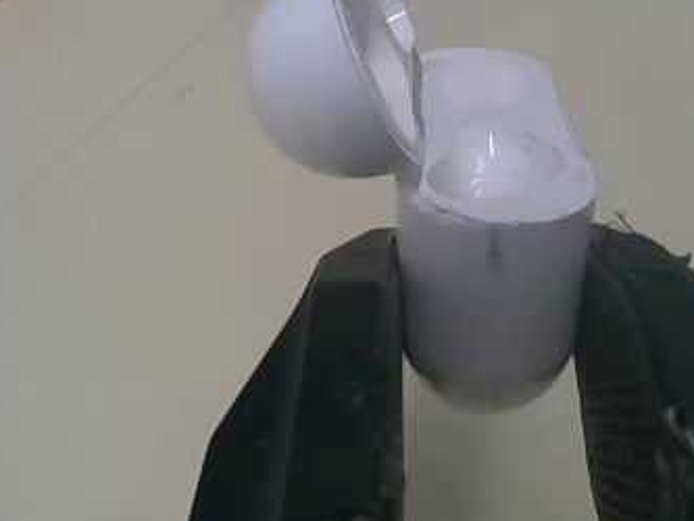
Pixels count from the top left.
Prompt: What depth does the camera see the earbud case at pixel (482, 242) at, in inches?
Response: about 3.0 inches

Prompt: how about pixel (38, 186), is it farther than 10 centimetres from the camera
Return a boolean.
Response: true

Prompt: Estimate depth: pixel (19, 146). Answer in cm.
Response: about 32.6 centimetres

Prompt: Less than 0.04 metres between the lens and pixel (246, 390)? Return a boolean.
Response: false

